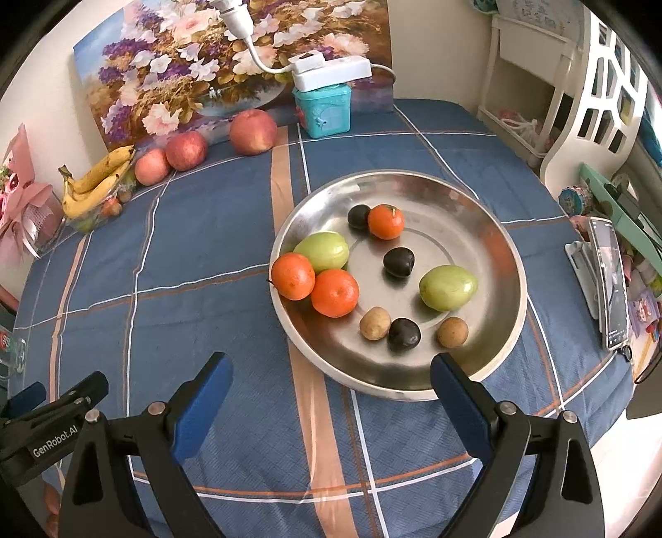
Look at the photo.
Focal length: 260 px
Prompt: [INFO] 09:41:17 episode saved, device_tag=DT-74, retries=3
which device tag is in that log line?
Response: The device tag is DT-74.

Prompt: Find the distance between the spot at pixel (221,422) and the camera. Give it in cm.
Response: 17.8 cm

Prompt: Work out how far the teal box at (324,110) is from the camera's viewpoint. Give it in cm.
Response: 31.8 cm

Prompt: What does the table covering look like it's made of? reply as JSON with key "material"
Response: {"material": "fabric"}

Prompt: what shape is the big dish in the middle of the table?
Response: Round and shallow

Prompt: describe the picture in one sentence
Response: A two-jaw gripper reaches over a table with a blue checked cover, where a shiny metal dish holds orange, green, black and brown items, with bananas and reddish fruit behind it.

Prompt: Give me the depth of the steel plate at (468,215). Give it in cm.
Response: 23.8 cm

